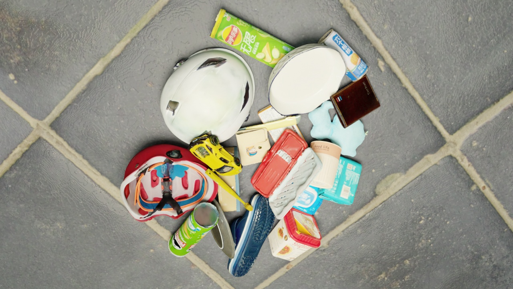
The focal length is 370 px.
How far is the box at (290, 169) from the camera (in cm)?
96.4
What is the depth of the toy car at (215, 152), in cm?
89.1
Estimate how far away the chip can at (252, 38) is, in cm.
89.1
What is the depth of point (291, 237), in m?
0.999
